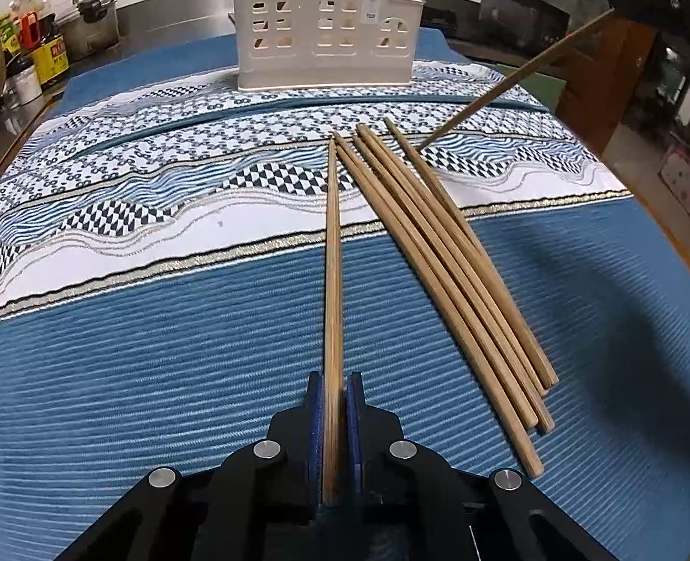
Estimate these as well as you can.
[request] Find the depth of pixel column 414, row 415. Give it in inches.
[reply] About 5.3 inches
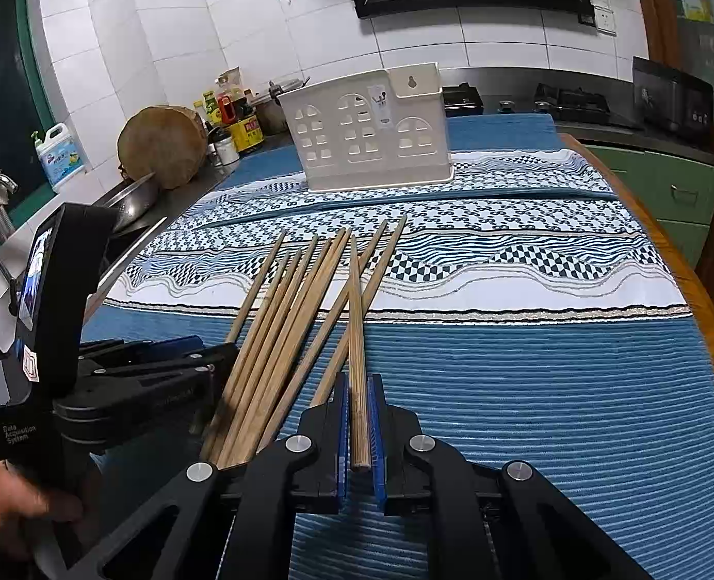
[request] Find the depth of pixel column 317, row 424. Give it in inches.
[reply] About 3.6 inches
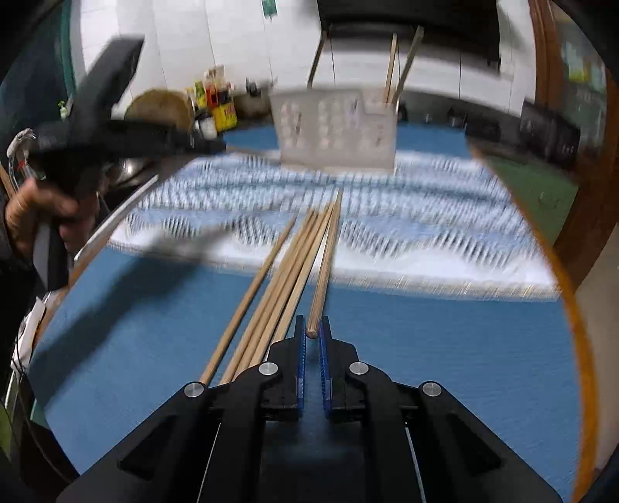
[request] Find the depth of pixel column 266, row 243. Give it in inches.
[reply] About 10.3 inches
